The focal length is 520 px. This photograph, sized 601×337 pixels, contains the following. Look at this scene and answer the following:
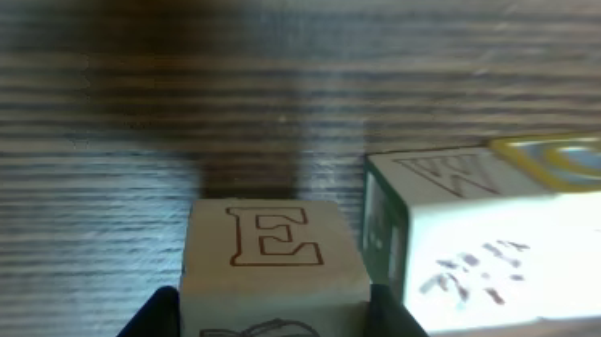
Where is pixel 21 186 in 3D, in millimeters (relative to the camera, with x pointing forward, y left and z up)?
(113, 63, -4)

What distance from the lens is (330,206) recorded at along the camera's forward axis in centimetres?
10.9

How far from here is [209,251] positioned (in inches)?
3.62

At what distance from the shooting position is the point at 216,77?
111mm

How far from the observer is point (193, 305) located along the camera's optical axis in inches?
3.27

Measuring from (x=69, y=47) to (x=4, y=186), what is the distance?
0.036 m

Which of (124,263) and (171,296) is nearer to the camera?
(171,296)

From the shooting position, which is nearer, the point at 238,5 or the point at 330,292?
the point at 330,292

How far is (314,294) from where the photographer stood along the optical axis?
3.36 inches

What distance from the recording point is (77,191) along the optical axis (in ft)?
0.381

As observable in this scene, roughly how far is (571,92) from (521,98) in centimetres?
1.3

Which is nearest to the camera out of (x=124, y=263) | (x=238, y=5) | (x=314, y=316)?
(x=314, y=316)

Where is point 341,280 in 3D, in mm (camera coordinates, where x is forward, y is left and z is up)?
(88, -6, -18)

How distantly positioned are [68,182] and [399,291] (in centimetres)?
7.6

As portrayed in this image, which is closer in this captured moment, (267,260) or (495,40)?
(267,260)

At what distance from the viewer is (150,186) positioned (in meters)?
0.119

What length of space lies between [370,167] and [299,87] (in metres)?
0.025

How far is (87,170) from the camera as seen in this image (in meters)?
0.114

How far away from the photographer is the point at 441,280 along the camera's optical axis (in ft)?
0.350

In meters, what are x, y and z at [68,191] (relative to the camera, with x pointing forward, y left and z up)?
(0.116, 0.053, -0.005)

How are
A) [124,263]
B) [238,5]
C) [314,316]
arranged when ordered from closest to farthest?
[314,316] < [238,5] < [124,263]

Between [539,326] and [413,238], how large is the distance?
82 millimetres

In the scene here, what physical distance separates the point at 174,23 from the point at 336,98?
0.130 feet
